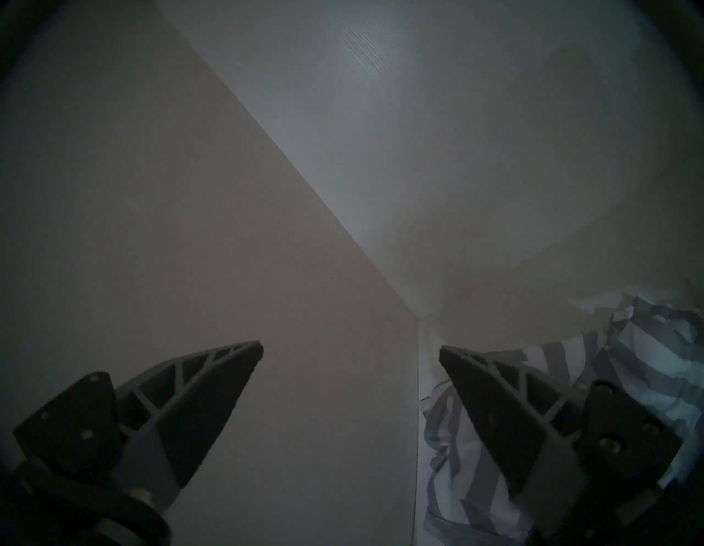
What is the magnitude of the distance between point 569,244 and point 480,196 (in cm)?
17.2

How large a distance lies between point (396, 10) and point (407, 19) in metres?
0.021

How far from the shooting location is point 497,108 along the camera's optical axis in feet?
1.147

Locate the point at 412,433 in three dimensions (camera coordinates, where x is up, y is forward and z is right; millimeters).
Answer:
(-227, 355, 88)

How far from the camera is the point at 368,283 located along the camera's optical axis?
0.453 meters

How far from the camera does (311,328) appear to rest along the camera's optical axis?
1.012 ft

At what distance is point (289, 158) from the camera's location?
434 mm

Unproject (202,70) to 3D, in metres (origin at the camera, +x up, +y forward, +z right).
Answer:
(0.314, 0.359, -0.231)

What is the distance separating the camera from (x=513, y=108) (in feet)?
1.132

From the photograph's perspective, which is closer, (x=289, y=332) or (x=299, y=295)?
(x=289, y=332)

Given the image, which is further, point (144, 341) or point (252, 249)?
point (252, 249)

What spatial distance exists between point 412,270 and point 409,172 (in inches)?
6.87

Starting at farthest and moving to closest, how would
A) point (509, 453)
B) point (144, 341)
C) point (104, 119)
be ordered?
point (104, 119) > point (144, 341) > point (509, 453)

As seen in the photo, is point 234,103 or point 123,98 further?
point 234,103

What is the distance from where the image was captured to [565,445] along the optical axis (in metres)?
0.049

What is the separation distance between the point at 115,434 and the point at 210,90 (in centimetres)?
46.3

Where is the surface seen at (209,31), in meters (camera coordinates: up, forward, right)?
(0.392, 0.352, -0.229)

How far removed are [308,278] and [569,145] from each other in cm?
43.7

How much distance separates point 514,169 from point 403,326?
31.4cm

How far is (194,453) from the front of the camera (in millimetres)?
68

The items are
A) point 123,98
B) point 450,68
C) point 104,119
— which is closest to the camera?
point 104,119

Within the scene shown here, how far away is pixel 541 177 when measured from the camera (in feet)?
1.244

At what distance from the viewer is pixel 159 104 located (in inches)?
10.58
